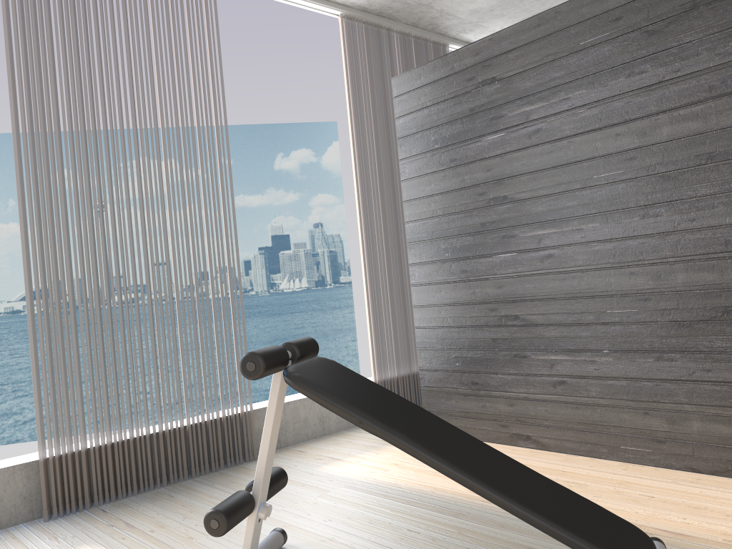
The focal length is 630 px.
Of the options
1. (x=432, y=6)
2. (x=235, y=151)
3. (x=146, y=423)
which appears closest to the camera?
(x=146, y=423)

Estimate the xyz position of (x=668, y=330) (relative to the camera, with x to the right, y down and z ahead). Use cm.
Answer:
(129, 24, 270)

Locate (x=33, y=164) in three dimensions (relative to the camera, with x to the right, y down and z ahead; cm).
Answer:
(-151, -50, 288)

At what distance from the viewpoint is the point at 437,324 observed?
3663mm

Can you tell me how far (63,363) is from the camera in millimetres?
2897

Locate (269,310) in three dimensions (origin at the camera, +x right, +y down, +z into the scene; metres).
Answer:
(-4.97, 1.85, 32.51)

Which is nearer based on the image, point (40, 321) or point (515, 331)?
point (40, 321)

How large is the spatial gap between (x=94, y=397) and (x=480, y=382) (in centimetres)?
196

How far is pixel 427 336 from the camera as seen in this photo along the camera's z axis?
373 cm

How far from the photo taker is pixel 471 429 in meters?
3.52

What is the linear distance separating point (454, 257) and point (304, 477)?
142cm

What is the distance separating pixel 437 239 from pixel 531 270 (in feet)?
2.12

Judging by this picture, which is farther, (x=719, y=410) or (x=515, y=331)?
(x=515, y=331)

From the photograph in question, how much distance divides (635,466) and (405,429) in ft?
5.11

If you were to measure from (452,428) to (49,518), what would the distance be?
1.97m

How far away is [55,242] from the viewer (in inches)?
116

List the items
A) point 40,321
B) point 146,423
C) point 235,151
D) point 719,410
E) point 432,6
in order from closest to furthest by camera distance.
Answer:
point 719,410 → point 40,321 → point 146,423 → point 432,6 → point 235,151

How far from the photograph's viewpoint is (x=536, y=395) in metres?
3.20

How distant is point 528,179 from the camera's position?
124 inches

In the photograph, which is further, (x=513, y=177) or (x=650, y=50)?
(x=513, y=177)

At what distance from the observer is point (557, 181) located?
3.05 meters

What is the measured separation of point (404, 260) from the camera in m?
4.44

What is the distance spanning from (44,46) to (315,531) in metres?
2.49
